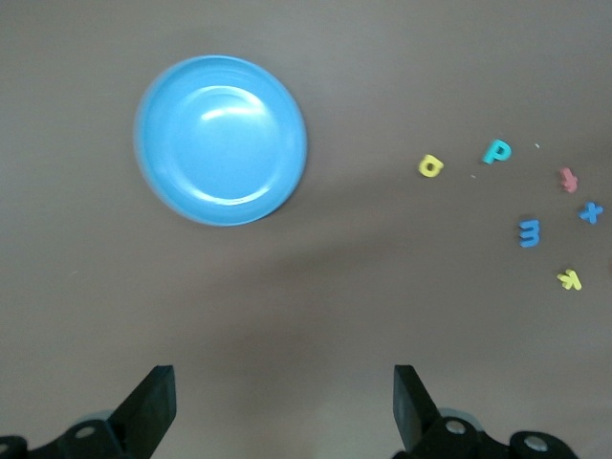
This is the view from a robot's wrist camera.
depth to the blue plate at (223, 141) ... 46cm.
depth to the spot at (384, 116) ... 46cm.
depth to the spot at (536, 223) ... 50cm.
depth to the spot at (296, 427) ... 58cm.
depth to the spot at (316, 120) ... 46cm.
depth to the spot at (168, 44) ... 43cm.
